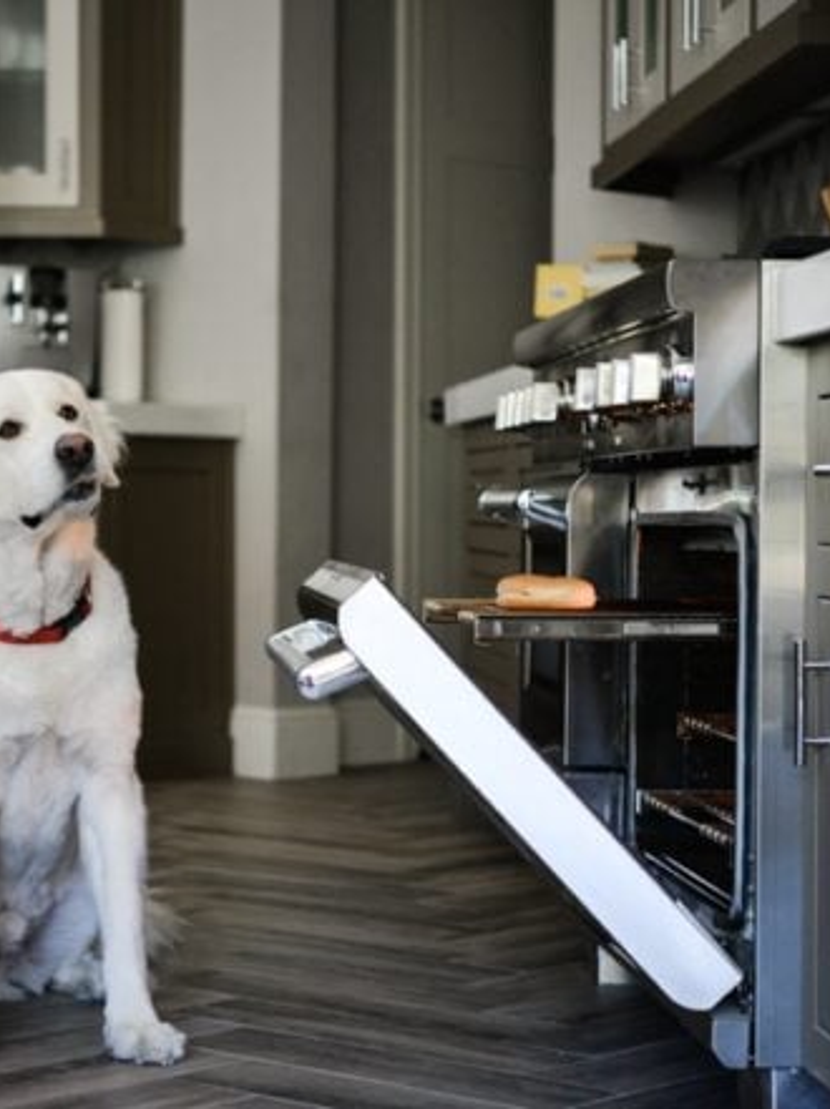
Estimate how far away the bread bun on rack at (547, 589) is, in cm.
243.9
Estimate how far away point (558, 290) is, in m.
4.10
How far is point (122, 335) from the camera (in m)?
5.74
